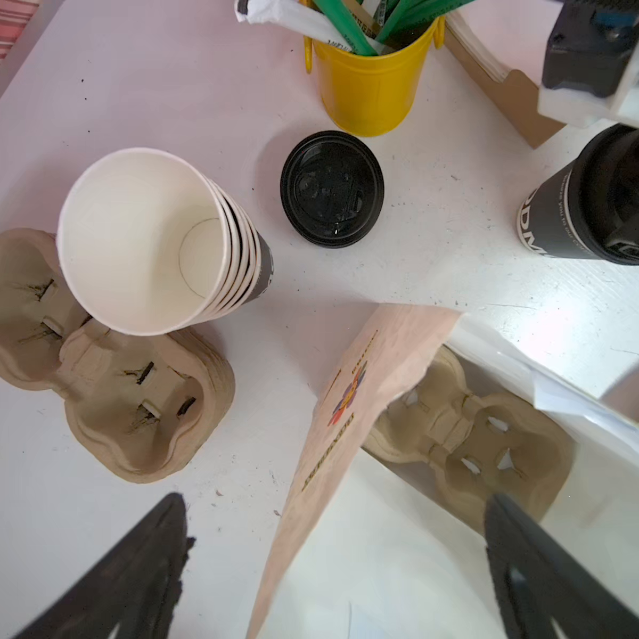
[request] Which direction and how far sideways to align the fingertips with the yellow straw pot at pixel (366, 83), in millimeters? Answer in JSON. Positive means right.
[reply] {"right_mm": 24}
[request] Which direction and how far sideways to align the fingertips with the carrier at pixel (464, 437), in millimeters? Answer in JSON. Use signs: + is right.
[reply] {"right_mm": 120}
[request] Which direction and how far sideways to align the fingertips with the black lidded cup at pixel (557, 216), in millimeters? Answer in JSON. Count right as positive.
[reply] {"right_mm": 165}
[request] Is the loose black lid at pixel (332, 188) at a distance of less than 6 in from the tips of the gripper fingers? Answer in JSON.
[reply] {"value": false}
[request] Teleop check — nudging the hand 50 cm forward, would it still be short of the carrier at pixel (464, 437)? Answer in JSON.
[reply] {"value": false}
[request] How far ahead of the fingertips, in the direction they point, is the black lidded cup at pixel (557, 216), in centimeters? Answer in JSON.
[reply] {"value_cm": 20.5}
